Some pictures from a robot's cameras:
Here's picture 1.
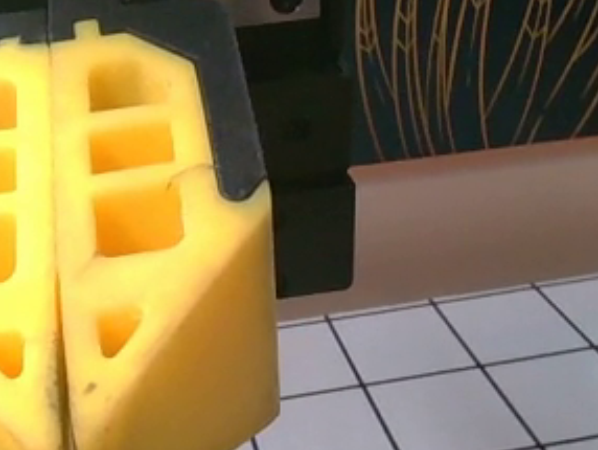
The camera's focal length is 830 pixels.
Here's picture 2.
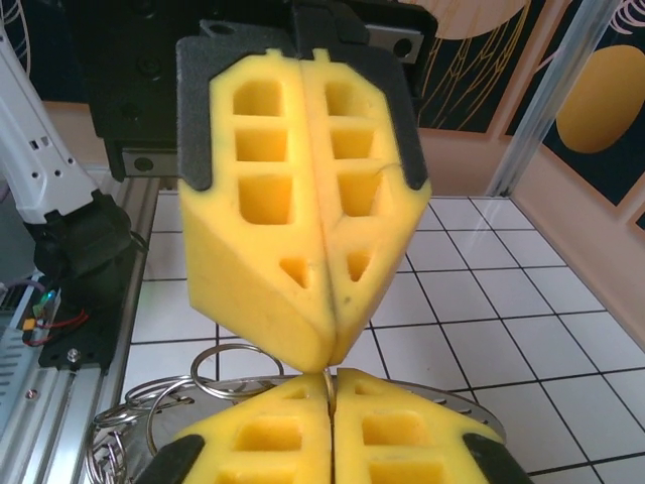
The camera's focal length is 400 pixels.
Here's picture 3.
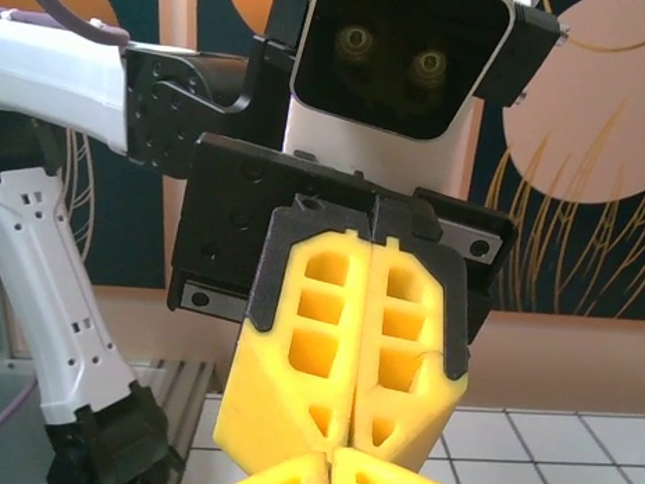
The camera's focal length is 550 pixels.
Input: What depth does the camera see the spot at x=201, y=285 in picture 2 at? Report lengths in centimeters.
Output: 8.1
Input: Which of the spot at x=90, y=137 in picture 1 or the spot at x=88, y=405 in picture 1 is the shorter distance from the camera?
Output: spot at x=88, y=405 in picture 1
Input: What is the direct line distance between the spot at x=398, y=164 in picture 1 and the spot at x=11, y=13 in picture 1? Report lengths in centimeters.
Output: 69.7
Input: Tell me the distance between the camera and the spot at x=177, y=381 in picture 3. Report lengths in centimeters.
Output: 73.2
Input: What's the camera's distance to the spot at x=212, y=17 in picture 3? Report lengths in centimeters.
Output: 65.1
